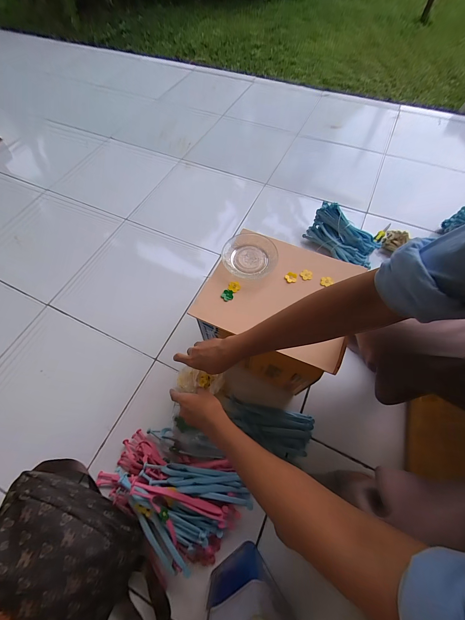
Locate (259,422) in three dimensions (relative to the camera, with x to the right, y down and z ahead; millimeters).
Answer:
(64, 266, 598)

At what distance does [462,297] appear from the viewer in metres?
0.219

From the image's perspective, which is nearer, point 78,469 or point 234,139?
point 78,469

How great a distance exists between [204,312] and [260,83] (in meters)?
1.441

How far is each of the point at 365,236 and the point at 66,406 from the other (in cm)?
96.0

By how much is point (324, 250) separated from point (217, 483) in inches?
27.23

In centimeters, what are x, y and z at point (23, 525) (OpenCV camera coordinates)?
(-34.5, 35.3, 41.5)

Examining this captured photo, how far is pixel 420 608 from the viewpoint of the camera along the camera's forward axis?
153 millimetres

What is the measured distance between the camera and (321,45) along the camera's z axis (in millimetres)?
1867

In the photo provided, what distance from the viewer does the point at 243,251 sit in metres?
0.519

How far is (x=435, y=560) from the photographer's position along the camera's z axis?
16.5cm

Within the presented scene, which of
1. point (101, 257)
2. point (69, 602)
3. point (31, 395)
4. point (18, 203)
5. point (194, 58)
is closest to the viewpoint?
point (69, 602)

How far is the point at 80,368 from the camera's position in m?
0.702

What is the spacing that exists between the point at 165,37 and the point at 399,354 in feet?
9.368

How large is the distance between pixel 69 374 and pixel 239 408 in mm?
479

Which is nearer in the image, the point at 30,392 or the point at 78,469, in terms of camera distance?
the point at 78,469

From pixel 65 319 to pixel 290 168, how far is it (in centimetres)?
114.5

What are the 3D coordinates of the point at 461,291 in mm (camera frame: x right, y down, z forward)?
(196, -16, 216)

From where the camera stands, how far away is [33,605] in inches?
14.45

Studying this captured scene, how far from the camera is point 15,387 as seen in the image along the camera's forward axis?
0.657 m

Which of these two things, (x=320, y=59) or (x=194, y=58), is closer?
(x=320, y=59)

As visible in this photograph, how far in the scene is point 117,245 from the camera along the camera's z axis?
0.804m

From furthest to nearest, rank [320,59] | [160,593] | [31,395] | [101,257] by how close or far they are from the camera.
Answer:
[320,59]
[101,257]
[31,395]
[160,593]
